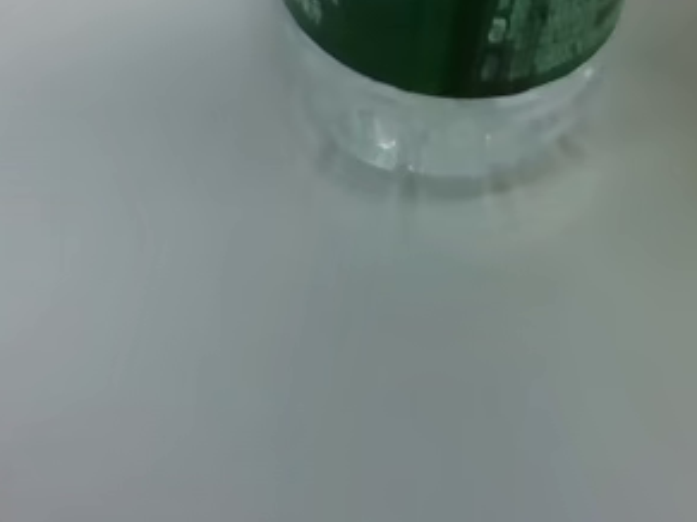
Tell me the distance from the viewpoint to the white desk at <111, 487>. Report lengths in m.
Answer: Depth: 0.220 metres.
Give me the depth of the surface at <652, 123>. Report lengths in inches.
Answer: That's 10.4 inches.
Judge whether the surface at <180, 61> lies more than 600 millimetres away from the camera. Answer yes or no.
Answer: no
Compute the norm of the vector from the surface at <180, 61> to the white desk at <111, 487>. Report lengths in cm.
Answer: Around 8.4 centimetres, point to point.
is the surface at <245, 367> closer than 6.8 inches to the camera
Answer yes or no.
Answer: no
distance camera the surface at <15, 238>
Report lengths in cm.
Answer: I'd say 24.3 centimetres.
